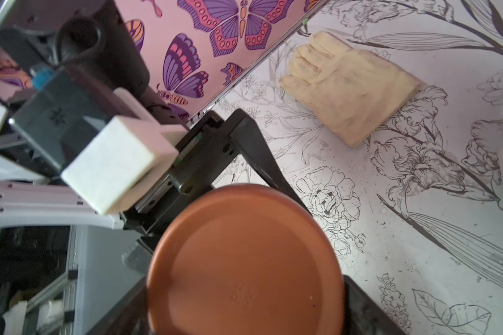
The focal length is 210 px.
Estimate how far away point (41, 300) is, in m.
0.72
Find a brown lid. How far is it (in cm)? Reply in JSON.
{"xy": [245, 283], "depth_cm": 8.2}
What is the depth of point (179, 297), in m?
0.08
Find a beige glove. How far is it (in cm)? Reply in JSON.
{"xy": [350, 86], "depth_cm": 37.6}
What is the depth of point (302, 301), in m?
0.08
